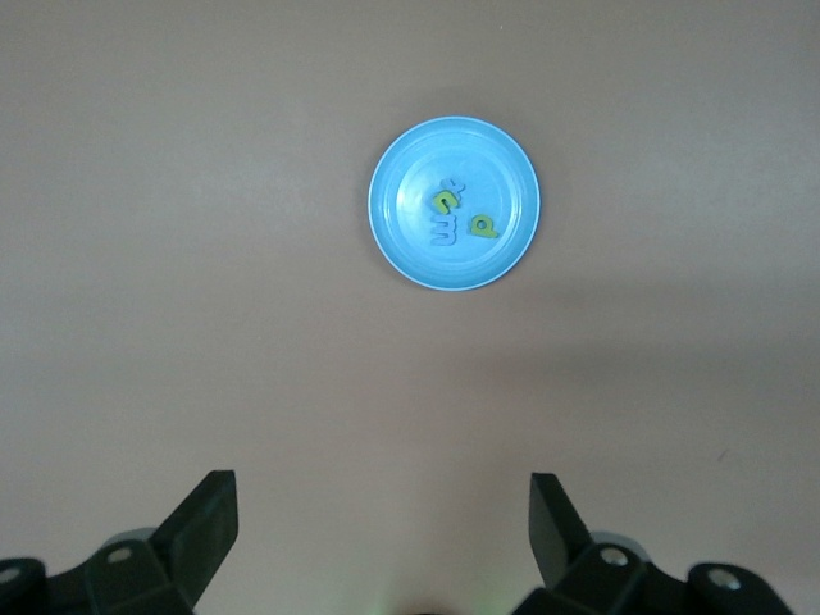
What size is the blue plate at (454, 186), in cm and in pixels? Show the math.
Physical span: about 19.8 cm
Edge pixels: (454, 117), (454, 290)
Apparent span = 290 - 117 = 173 px
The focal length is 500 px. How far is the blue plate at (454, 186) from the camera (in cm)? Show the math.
Distance = focal length * physical span / apparent span = 500 * 19.8 / 173 = 57.2 cm
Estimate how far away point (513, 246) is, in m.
0.589
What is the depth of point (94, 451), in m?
0.673
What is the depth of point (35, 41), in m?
0.583
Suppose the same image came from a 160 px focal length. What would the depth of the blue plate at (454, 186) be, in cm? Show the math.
Distance = focal length * physical span / apparent span = 160 * 19.8 / 173 = 18.3 cm
